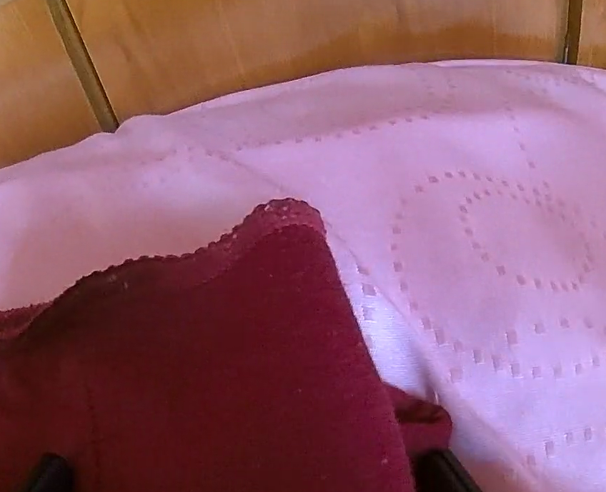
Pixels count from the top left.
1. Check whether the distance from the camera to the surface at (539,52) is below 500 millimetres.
yes
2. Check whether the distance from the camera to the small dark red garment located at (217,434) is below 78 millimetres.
no
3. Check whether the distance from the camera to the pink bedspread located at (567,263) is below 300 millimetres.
yes
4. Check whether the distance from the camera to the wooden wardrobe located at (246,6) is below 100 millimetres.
no
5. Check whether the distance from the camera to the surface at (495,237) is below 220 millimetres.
yes
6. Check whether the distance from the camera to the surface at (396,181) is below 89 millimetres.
no
